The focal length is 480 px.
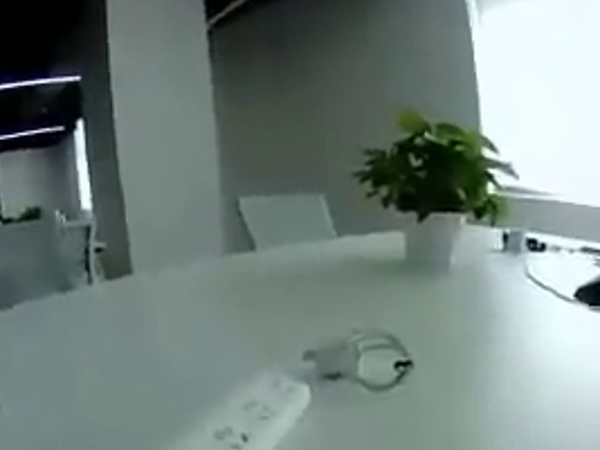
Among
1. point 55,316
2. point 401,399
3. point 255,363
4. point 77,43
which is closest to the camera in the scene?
point 401,399

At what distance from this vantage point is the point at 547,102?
2.226 meters

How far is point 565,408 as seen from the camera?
0.384m

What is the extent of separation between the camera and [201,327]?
27.57 inches

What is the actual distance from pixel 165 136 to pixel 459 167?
2303 mm

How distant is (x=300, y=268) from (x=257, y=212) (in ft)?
2.107

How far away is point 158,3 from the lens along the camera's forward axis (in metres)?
2.843

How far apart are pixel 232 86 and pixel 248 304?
11.089 feet

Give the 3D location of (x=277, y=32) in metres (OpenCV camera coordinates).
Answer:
(-0.134, -1.504, 3.461)

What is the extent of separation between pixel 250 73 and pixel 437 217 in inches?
118.56

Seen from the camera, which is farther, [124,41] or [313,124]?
[313,124]

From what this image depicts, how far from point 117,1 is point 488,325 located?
9.668 feet

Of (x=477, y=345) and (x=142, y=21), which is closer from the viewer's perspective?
(x=477, y=345)

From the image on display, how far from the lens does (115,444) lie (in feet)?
1.191

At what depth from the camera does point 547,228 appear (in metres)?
2.176

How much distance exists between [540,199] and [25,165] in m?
5.239

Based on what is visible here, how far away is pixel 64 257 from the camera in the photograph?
1300 millimetres

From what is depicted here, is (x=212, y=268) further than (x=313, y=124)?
No

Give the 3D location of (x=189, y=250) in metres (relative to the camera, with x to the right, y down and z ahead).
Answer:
(-0.723, 0.159, 3.095)

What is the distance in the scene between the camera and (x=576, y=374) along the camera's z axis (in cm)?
45.8

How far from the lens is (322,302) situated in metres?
0.805

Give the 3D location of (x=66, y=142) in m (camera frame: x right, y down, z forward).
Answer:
(-2.759, -1.159, 5.289)

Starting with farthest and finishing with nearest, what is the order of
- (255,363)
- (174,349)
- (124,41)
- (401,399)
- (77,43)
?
(77,43)
(124,41)
(174,349)
(255,363)
(401,399)
